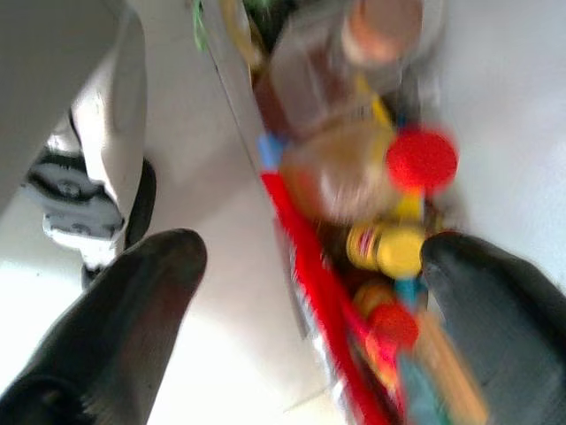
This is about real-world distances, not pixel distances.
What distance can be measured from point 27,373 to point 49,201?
273mm

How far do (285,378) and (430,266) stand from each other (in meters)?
0.568

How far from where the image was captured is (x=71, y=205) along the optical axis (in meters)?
0.294

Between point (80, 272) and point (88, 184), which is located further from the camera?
point (80, 272)

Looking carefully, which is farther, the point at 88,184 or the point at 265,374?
the point at 265,374

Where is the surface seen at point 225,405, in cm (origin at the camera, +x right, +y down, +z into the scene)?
(-9.4, 31.6, 57.8)

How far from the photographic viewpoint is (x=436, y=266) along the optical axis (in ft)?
0.302

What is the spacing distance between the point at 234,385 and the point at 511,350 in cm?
58.4

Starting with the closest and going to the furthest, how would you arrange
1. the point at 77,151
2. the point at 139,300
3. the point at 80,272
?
the point at 139,300, the point at 77,151, the point at 80,272

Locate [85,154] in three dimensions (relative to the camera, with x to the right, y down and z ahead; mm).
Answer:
(-141, -39, 252)

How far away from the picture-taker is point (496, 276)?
72mm

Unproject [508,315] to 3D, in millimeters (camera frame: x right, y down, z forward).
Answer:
(43, 20, 67)

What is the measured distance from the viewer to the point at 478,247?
0.272 ft

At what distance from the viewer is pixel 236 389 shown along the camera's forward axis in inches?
22.76

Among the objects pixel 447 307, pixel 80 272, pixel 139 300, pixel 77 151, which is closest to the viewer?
pixel 139 300

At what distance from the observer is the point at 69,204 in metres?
0.292

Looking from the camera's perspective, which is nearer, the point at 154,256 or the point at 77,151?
the point at 154,256

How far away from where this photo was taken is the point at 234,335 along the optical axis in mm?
566

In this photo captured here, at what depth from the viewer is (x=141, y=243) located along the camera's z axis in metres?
0.082

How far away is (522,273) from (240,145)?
19.79 inches

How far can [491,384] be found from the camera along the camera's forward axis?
0.240 feet

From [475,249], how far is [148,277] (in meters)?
0.072
